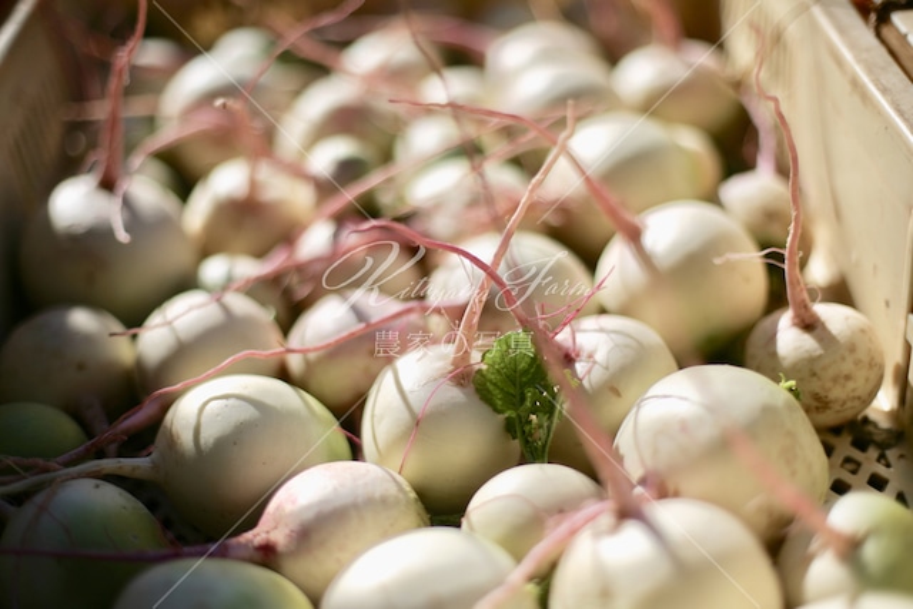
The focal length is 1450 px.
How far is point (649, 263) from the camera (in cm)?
71.0
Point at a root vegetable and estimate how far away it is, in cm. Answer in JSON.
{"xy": [709, 438], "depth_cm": 59.4}
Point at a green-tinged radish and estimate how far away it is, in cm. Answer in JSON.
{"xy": [816, 331], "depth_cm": 68.4}
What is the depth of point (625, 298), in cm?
72.6
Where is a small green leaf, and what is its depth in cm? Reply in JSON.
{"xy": [519, 392], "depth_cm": 64.9}
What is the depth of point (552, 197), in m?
0.80
